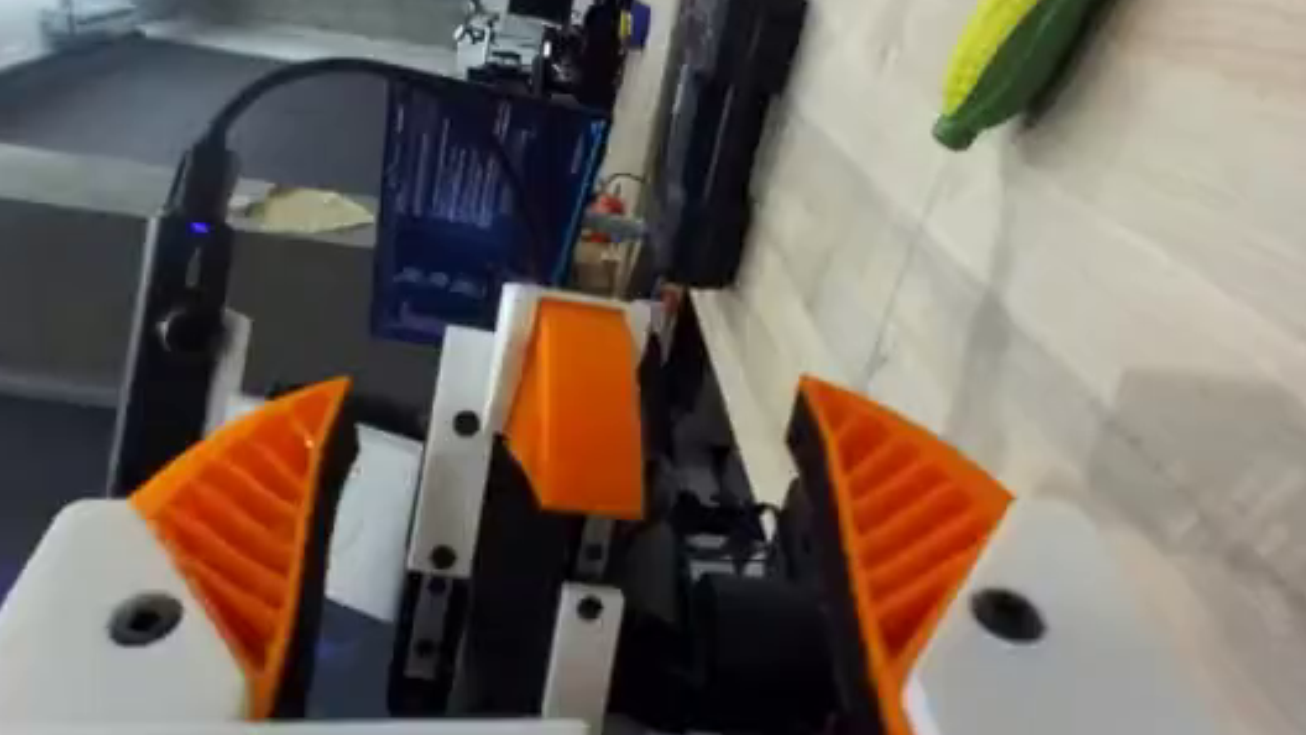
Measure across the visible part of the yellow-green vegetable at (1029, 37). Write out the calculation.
Real size ≈ 3.5 cm
Edges: (978, 4), (1067, 62)
Size in pixels = √((1067 - 978)² + (62 - 4)²) = 106 px
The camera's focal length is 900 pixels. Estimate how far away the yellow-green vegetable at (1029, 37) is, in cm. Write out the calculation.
Depth = focal length × real size / size in pixels = 900 × 3.5 / 106 = 29.7 cm
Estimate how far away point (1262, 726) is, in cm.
19.8
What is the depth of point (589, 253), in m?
1.597
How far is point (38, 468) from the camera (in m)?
2.077
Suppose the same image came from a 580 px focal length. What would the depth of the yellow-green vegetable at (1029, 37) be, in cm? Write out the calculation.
Depth = focal length × real size / size in pixels = 580 × 3.5 / 106 = 19.2 cm
